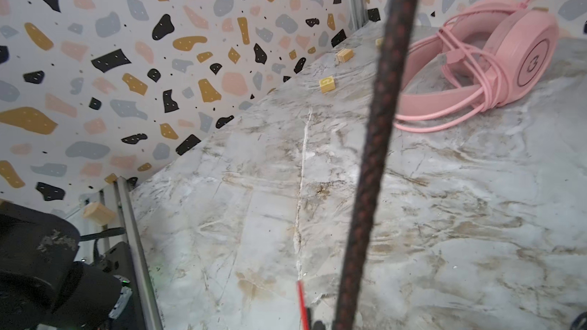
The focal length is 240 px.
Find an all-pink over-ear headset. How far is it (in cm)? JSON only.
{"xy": [516, 32], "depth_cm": 28.4}
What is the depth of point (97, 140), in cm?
48.1
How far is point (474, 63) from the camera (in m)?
0.309
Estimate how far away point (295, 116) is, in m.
0.483
